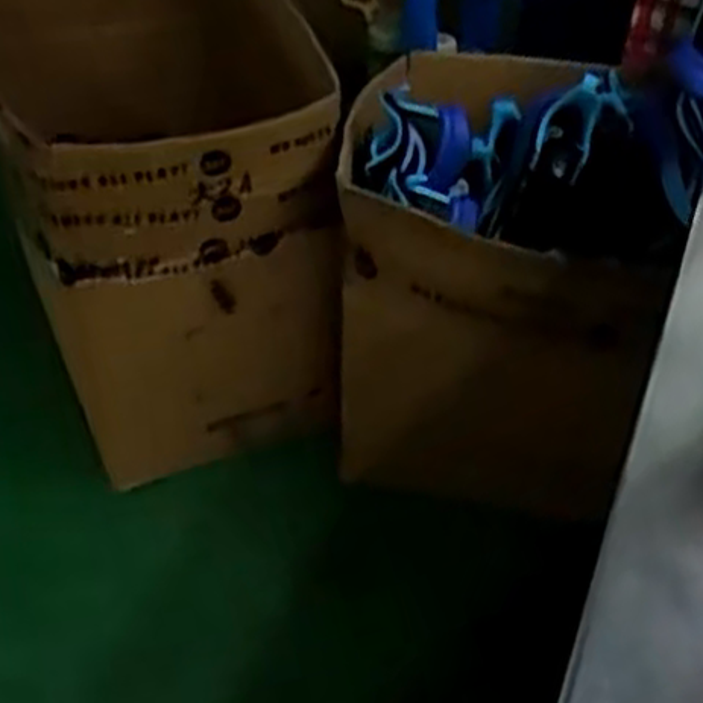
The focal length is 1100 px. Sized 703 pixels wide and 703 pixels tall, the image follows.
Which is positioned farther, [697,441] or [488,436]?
[488,436]

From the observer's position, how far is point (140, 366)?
150.2 centimetres

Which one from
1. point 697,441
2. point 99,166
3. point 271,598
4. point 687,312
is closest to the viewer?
point 697,441

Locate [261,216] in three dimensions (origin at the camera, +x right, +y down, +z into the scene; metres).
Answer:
(-0.106, -0.163, 1.356)

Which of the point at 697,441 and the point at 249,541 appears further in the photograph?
the point at 249,541

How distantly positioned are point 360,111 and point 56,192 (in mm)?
369

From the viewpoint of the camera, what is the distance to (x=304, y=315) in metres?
1.490

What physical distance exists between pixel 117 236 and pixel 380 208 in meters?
0.308

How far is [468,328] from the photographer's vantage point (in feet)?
4.262

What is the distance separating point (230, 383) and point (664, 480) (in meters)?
0.982

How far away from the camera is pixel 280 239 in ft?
4.562

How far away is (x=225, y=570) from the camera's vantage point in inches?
60.64

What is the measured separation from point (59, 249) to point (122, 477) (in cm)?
38.4

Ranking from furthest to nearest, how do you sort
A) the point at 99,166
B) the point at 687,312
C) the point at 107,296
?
the point at 107,296 → the point at 99,166 → the point at 687,312

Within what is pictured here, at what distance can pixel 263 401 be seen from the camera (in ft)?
5.101

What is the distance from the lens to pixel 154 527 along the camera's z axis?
5.137ft

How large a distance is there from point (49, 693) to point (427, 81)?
3.001 feet

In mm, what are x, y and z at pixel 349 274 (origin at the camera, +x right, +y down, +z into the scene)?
(0, -96, 1378)

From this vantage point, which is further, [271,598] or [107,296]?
[271,598]

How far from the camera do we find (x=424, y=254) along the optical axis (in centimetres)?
125.4

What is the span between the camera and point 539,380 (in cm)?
129.3

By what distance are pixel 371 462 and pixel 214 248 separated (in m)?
0.366

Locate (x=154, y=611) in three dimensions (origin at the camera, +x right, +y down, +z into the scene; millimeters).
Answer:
(-258, 344, 1514)
